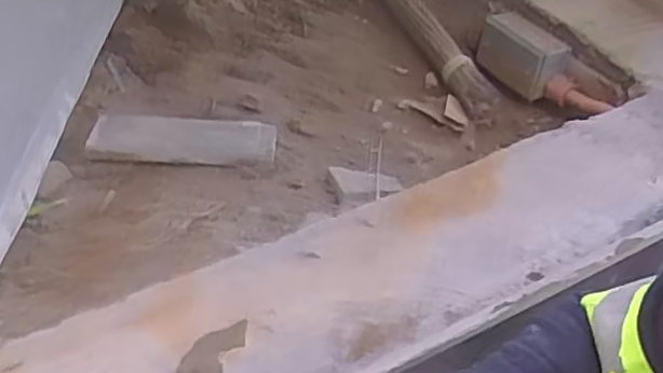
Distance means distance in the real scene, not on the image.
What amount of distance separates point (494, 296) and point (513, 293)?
0.018 meters

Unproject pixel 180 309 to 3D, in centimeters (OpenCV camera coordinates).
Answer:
(-12.3, 10.1, 57.7)

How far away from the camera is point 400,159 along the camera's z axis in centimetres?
86.2

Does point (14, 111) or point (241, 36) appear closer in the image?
point (14, 111)

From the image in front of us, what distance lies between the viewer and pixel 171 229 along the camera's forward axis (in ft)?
2.328

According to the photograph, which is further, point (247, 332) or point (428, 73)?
point (428, 73)

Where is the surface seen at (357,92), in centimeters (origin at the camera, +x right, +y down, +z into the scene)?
(3.7, -13.1, 98.2)

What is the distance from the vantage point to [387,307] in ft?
1.931

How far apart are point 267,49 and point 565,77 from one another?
40.7 cm

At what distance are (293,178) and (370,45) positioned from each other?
33.1 cm

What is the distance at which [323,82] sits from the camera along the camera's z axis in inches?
37.99

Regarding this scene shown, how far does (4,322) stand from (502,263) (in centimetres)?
43.1

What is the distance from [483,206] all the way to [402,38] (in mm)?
442

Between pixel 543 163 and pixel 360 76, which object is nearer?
pixel 543 163

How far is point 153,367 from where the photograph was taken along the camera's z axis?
1.749 ft

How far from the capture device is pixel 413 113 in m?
0.938

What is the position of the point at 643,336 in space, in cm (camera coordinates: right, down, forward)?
(15.8, 7.6, 35.9)

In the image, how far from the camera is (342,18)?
1077 millimetres

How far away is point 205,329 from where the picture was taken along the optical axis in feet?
1.847

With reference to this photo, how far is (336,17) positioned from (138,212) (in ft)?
1.622

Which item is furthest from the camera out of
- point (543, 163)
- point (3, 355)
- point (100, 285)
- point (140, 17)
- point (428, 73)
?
point (428, 73)

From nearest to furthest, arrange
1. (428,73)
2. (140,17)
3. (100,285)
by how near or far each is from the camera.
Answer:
1. (100,285)
2. (140,17)
3. (428,73)

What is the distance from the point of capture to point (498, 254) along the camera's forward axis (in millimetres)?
643
